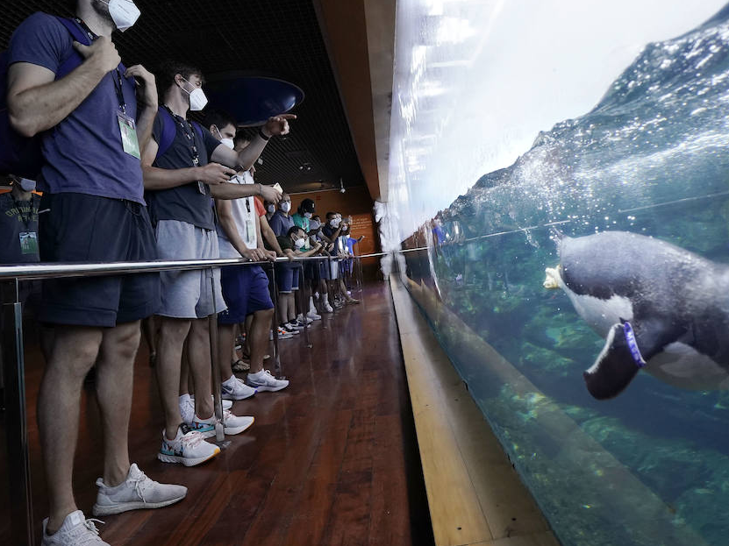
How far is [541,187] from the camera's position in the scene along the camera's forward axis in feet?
3.11

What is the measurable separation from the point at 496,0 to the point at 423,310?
4315 mm

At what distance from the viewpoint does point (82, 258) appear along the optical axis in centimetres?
146

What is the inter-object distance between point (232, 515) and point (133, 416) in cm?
149

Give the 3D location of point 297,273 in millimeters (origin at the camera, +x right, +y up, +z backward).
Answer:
(-627, 0, -5288)

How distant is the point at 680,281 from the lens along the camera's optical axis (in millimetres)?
582

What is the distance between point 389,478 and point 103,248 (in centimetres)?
113

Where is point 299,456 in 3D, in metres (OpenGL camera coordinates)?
(-0.23, -0.71, -2.01)

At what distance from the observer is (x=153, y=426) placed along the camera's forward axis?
2.66 metres

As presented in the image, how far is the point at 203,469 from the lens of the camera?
201 centimetres

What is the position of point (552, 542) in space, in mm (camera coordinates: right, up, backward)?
(434, -617, -1077)

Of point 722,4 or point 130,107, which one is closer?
point 722,4

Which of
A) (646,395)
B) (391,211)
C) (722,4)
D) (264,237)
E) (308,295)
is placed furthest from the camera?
(391,211)

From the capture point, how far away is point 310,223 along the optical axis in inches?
346

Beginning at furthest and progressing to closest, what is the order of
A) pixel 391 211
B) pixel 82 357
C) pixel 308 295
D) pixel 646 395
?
pixel 391 211 → pixel 308 295 → pixel 82 357 → pixel 646 395

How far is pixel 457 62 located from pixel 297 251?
4.32 m

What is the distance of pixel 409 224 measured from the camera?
5588 mm

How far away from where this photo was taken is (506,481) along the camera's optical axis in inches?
56.2

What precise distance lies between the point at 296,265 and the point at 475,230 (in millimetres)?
3609

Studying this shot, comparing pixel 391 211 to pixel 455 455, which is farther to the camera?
pixel 391 211

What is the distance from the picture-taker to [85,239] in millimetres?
1464

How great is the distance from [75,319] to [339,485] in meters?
0.93

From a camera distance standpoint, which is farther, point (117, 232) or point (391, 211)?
point (391, 211)
